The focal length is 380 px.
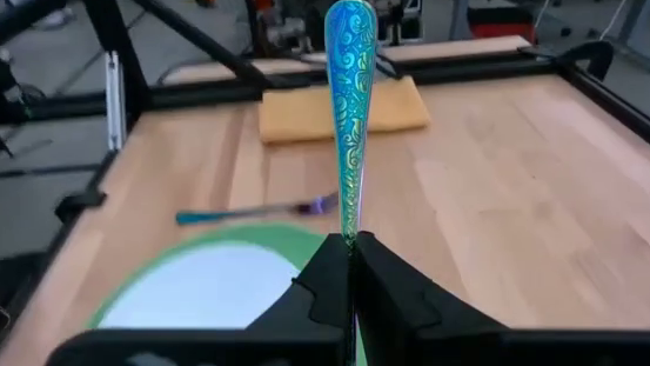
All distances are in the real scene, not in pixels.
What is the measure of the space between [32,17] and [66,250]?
410mm

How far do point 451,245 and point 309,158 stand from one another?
21.9 centimetres

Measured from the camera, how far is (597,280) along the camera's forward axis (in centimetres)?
34.7

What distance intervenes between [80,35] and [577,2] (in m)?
4.476

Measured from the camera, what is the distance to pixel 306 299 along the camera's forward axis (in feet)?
0.220

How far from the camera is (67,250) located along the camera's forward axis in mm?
411

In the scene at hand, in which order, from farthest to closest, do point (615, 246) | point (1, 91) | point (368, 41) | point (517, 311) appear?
point (1, 91), point (615, 246), point (517, 311), point (368, 41)

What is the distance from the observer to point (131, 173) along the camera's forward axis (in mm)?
515

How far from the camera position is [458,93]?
632 mm

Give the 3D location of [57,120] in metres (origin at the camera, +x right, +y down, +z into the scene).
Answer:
(-0.471, -0.109, 0.648)

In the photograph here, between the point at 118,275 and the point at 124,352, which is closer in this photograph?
the point at 124,352

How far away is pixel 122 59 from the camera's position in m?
0.588

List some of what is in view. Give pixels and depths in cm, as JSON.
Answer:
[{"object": "patterned blue handle", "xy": [348, 101], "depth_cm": 11.5}]

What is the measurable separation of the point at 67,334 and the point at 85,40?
3755 mm

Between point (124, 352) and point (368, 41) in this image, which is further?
point (368, 41)

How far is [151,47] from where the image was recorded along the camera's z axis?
9.324 ft

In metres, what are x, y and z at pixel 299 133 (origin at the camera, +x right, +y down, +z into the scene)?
(-0.037, -0.070, 0.540)

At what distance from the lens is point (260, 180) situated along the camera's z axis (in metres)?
0.485
